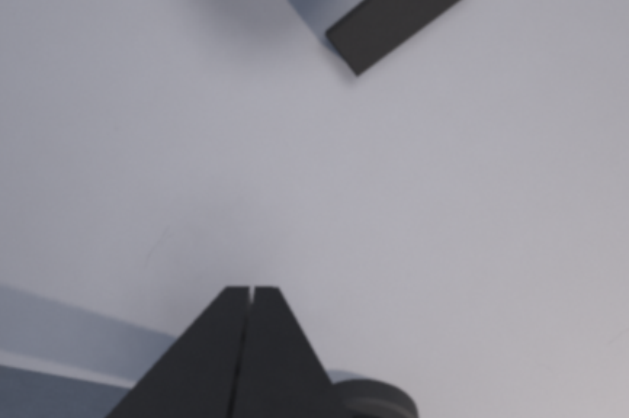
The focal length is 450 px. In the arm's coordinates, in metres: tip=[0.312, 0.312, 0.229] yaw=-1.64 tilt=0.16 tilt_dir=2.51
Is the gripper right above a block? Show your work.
Block: at (404, 5)
Where the gripper would land: (298, 95)
Error right in the image ≈ 0.051 m
Error up in the image ≈ 0.051 m
Image right, in the arm's axes = (cos(yaw), sin(yaw)) = (cos(-1.64), sin(-1.64)) = (-0.069, -0.998)
Image up, in the arm's axes = (-sin(yaw), cos(yaw)) = (0.998, -0.069)
Move = error right * image right + error up * image up = 0.051 * (-0.069, -0.998) + 0.051 * (0.998, -0.069) = (0.047, -0.054) m
Goal = tip + move = (0.312, 0.312) + (0.047, -0.054) = (0.359, 0.258) m
Distance to move = sqrt(0.047^2 + (-0.054)^2) = 0.072 m
Lined up (within 0.02 m)? 0.072 >= 0.02, so no
